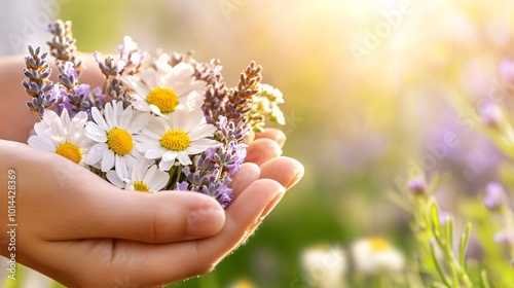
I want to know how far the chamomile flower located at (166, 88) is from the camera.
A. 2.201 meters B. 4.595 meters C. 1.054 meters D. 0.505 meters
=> D
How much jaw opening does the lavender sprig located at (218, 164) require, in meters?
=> 0.016 meters.
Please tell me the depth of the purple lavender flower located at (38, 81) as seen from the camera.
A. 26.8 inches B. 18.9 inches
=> B
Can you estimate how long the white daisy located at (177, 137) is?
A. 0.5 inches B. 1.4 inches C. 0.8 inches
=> B
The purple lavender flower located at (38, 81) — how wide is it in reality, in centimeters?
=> 1.2 centimeters.
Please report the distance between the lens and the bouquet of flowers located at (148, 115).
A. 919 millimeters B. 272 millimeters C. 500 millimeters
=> C
